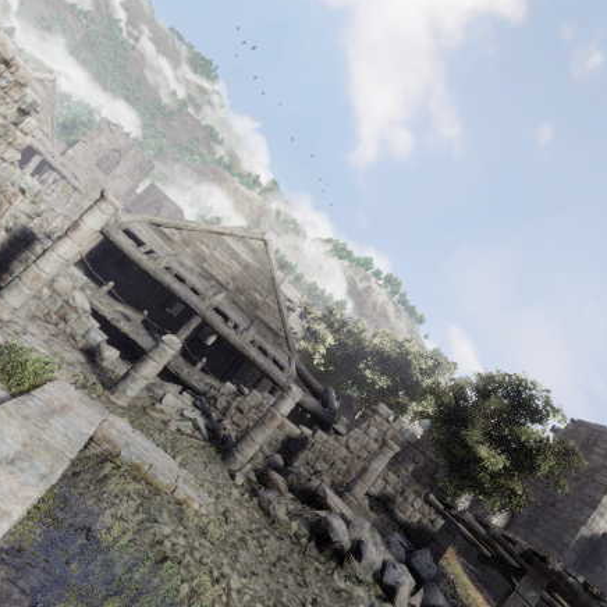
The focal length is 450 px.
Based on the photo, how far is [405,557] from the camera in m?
12.7

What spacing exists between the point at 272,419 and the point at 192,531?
4.38 m

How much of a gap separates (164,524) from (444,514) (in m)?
10.0

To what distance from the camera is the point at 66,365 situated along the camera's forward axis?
37.8ft

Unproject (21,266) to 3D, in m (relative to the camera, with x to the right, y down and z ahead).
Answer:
(-8.23, -1.02, 13.50)

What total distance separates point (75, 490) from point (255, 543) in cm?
380

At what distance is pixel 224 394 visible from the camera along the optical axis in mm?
14833

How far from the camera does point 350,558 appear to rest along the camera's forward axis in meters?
9.84

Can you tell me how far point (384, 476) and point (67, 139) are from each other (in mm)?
51964

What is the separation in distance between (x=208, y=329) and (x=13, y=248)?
19811mm

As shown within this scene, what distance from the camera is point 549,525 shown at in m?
20.2

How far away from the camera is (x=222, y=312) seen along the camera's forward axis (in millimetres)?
19091

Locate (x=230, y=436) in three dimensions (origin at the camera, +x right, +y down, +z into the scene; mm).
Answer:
(-2122, 3945, 12968)

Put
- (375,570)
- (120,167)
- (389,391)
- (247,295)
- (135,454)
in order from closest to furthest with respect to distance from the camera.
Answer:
(135,454) < (375,570) < (247,295) < (389,391) < (120,167)

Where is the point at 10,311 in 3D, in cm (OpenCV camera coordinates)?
(-704, 23, 1107)

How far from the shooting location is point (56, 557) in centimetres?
551

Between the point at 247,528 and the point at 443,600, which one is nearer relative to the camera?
the point at 247,528

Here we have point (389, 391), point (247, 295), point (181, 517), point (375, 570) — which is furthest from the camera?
point (389, 391)

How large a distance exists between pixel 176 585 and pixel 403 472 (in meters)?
11.3

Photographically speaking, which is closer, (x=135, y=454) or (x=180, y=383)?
(x=135, y=454)

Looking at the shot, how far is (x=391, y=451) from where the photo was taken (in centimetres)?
1310

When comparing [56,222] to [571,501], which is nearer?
[571,501]

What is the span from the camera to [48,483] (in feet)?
18.2
